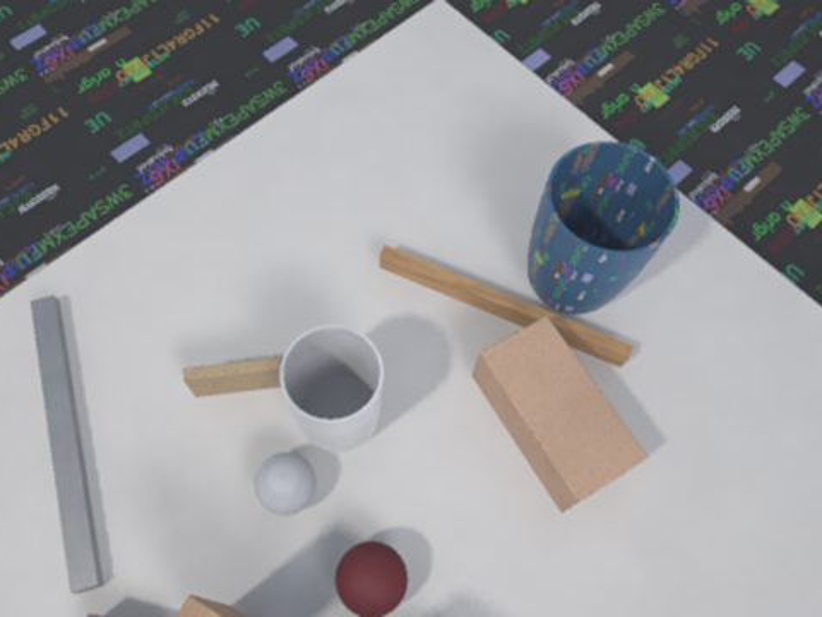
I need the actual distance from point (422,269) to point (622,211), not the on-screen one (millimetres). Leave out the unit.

149

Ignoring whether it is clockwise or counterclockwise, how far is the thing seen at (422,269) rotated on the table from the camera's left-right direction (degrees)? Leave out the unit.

24

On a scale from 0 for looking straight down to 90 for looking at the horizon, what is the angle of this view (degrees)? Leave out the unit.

24

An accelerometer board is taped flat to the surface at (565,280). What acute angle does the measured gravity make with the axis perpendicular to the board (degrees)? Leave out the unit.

87

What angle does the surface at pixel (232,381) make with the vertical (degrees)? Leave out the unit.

1

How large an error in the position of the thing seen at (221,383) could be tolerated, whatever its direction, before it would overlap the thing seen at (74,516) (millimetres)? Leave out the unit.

80

